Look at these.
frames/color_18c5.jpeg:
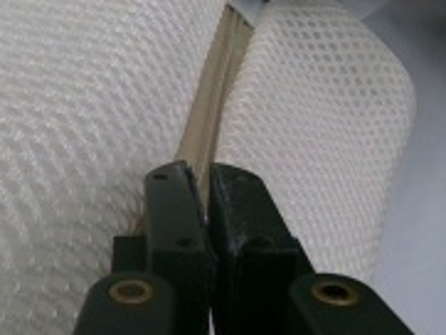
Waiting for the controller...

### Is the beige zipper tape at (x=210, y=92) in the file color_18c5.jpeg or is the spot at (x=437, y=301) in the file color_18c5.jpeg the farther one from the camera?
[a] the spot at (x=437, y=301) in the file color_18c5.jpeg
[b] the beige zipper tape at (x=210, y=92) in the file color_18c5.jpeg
a

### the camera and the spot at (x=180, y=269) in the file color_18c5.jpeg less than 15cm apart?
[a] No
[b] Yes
b

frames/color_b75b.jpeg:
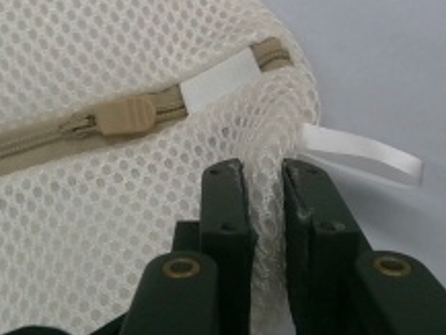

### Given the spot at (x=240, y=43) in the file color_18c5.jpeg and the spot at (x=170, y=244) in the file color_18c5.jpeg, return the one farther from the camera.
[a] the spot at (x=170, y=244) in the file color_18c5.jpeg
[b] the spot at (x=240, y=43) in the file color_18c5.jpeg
b

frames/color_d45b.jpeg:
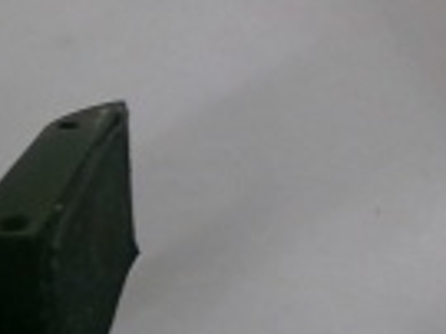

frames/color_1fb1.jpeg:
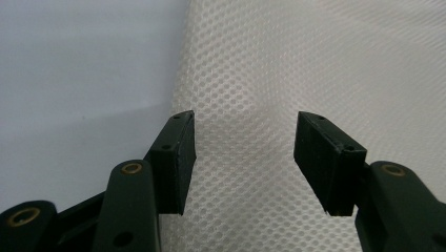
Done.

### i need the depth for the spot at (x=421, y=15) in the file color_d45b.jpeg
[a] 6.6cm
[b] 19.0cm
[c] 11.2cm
b

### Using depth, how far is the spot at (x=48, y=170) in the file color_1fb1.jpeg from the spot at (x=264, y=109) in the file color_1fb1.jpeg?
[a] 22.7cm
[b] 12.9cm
b

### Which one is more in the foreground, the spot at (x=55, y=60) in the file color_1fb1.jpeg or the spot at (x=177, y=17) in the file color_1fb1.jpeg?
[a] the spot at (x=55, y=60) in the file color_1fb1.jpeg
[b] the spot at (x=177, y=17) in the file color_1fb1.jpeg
a

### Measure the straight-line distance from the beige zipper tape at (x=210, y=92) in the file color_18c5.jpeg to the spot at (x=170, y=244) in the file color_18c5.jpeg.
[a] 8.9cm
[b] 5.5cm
a

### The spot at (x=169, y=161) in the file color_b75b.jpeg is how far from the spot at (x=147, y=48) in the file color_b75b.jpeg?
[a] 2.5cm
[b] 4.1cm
b

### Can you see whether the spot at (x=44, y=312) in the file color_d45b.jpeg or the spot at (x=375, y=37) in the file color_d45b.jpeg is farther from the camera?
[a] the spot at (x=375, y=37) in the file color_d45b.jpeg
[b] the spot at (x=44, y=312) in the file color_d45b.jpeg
a

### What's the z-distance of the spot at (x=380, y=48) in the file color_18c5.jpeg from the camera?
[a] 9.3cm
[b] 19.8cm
b

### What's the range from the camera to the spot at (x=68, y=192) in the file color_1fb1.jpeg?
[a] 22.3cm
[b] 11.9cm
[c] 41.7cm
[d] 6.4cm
b

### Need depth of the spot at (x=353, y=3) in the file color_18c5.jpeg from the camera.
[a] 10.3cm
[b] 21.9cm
b

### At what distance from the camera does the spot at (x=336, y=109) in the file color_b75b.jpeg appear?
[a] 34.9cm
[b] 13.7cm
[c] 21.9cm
b

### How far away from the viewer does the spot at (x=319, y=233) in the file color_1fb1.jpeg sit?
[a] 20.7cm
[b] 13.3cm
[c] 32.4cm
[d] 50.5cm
b

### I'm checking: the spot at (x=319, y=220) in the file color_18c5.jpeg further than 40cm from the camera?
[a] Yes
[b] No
b

